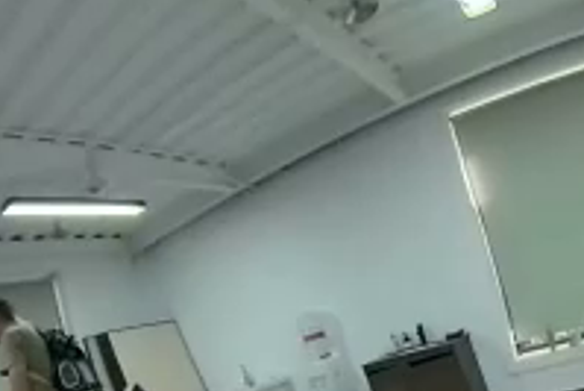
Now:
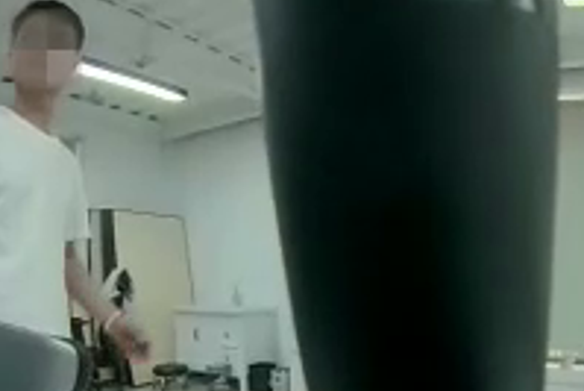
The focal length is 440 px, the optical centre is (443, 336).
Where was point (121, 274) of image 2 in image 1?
[134, 390]
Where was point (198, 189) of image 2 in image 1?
[180, 289]
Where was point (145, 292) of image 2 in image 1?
out of view
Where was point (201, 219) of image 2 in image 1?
[191, 315]
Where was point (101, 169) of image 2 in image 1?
[83, 298]
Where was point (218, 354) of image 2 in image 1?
out of view
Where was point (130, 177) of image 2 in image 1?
[113, 298]
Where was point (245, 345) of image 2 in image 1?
out of view
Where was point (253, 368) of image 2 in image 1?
out of view
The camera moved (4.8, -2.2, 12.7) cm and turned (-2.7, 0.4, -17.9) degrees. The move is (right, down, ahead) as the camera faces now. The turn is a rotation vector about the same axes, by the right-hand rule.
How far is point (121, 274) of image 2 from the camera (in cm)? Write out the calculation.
In image 1: (134, 390)
Lens distortion: too large to triangulate
Depth ≈ 409.2 cm
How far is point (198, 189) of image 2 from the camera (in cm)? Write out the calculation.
In image 1: (180, 289)
Lens distortion: too large to triangulate
Depth ≈ 518.3 cm
